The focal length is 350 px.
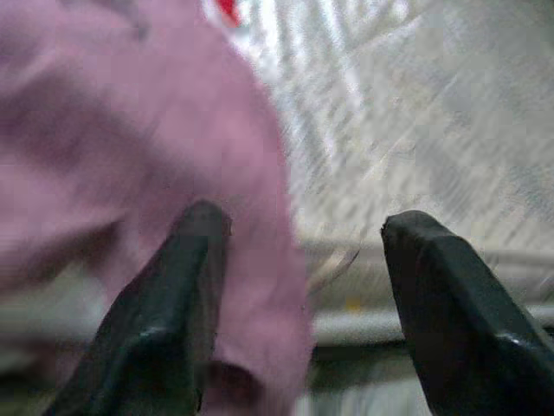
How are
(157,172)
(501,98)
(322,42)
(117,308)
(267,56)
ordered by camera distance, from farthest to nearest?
(501,98) → (322,42) → (267,56) → (157,172) → (117,308)

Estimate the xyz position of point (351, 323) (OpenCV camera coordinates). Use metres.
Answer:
(0.058, 0.090, 0.271)

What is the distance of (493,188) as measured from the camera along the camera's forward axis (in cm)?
32.4

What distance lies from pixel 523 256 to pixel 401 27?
0.287 metres

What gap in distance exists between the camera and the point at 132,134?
9.1 centimetres

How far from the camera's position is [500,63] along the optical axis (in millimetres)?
496

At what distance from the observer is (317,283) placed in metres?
0.233

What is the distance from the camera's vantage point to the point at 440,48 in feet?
1.424

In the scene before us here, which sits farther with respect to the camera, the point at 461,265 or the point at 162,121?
the point at 162,121

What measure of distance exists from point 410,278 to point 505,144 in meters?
0.375

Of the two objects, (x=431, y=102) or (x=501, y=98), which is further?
(x=501, y=98)

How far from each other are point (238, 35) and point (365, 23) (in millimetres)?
176

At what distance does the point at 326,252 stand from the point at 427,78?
264 mm

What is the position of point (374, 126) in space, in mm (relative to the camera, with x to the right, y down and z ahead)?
(83, -67, 295)

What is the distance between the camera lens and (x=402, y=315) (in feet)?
0.290

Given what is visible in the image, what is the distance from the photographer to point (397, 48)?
385mm

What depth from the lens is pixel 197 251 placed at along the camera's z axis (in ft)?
0.230

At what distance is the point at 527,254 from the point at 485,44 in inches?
14.03

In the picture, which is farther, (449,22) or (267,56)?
(449,22)

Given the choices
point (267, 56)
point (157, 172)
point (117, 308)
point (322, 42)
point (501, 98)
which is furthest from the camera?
point (501, 98)

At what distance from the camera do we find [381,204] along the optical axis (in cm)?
25.3

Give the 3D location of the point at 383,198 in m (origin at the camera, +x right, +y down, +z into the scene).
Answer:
(0.078, -0.006, 0.257)
